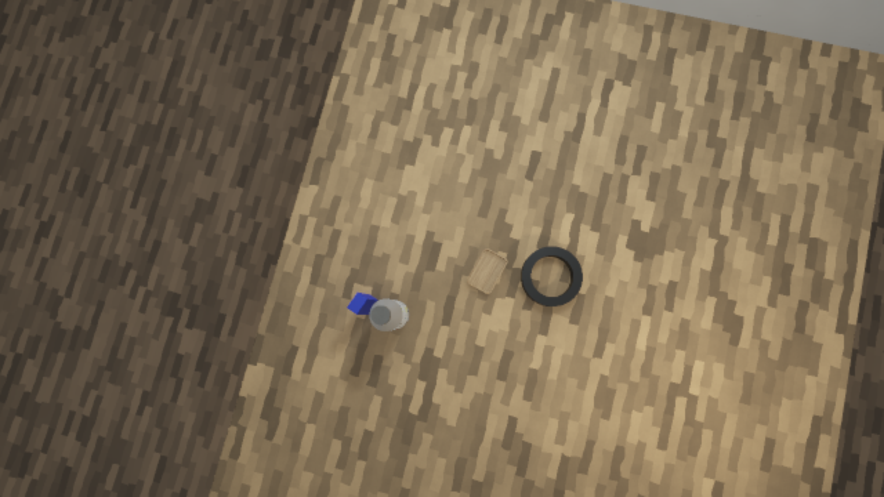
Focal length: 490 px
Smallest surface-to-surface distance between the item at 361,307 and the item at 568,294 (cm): 26.9
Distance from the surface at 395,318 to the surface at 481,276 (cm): 20.3
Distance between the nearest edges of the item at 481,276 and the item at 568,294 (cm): 2.9
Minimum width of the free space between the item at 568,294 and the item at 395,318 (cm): 21.6
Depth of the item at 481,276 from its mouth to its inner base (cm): 0.8
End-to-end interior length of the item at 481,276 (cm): 7.0
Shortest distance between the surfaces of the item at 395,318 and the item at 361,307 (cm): 1.4
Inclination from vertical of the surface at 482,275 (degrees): 89
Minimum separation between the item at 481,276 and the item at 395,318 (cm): 12.2
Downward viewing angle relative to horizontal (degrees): 82
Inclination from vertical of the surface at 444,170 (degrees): 90
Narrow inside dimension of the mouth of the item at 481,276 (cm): 4.5
